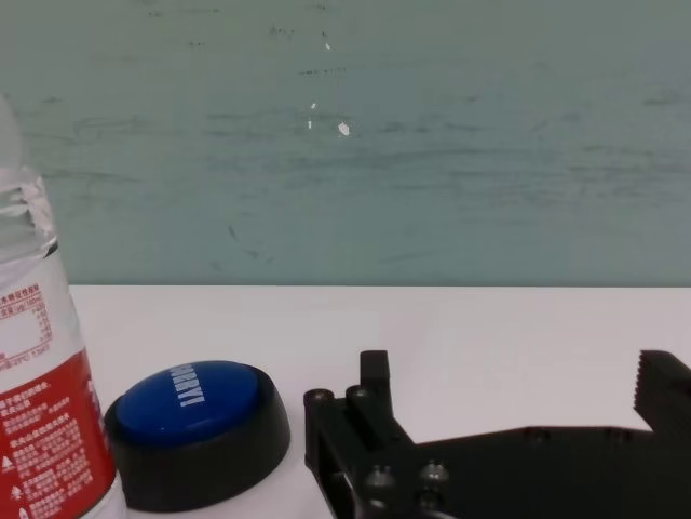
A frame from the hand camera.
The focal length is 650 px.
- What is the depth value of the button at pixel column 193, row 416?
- Approx. 28.3 centimeters.
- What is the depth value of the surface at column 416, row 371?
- Approx. 37.9 centimeters.
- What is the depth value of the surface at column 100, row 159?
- Approx. 55.0 centimeters.
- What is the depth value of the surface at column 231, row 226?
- Approx. 53.8 centimeters.
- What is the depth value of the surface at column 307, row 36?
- Approx. 46.8 centimeters.
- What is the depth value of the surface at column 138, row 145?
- Approx. 53.6 centimeters.
